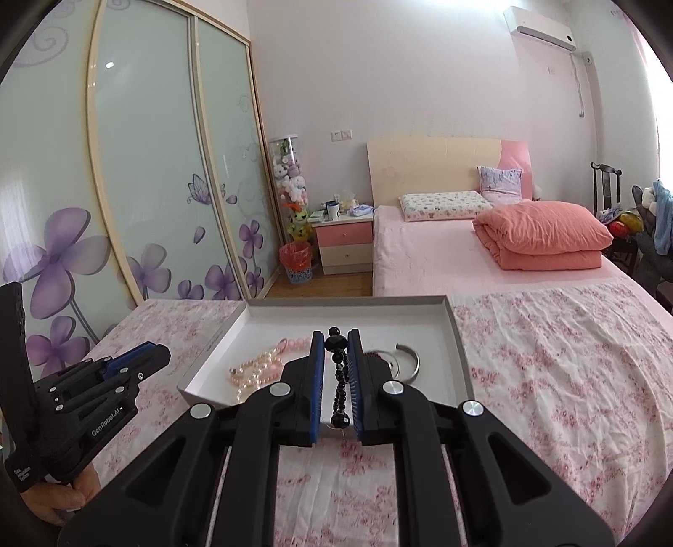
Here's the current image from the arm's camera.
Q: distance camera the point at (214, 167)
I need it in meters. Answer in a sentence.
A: The point at (214, 167) has a depth from the camera of 1.349 m.
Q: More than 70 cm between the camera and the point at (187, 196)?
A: yes
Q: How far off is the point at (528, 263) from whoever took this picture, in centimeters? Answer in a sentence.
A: The distance between the lens and the point at (528, 263) is 91.1 cm.
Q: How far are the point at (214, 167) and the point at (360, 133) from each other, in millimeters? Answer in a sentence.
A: Measured point to point, the point at (214, 167) and the point at (360, 133) are 1190 mm apart.
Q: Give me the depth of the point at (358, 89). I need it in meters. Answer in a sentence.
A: The point at (358, 89) sits 1.724 m from the camera.
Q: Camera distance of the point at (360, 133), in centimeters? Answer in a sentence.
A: The camera sees the point at (360, 133) at a depth of 189.9 cm.
